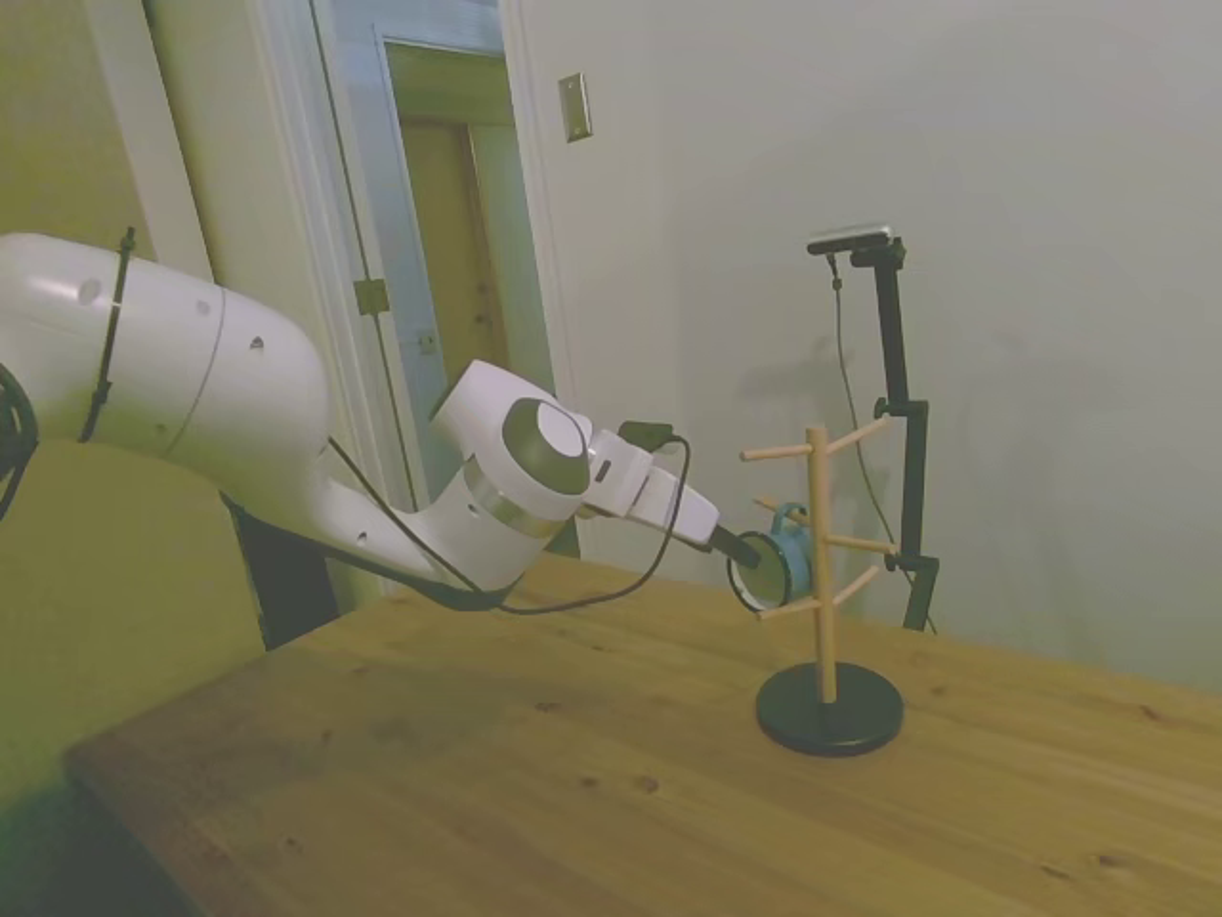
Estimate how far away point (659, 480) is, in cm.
65.9
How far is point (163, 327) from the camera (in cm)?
41.0
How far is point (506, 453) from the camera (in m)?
0.572
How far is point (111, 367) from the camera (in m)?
0.397
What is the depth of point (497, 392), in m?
0.636
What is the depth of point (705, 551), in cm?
83.5
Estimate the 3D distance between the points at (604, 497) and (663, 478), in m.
0.054
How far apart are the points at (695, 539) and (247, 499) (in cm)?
36.1
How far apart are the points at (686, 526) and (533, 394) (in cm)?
17.8
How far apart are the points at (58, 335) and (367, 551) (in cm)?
25.0
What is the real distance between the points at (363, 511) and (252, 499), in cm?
9.7
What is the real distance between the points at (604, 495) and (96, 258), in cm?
39.7
